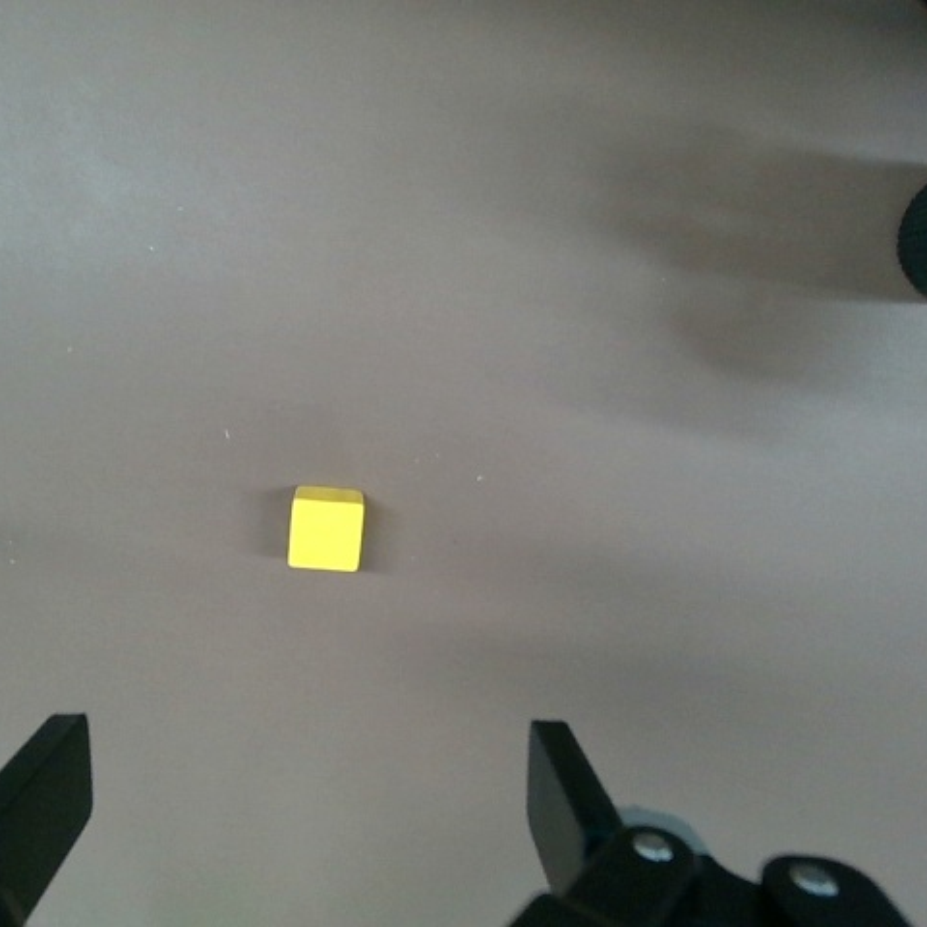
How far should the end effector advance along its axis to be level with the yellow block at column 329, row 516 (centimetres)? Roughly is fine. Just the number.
36
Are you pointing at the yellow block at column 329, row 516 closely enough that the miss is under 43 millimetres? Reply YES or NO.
YES
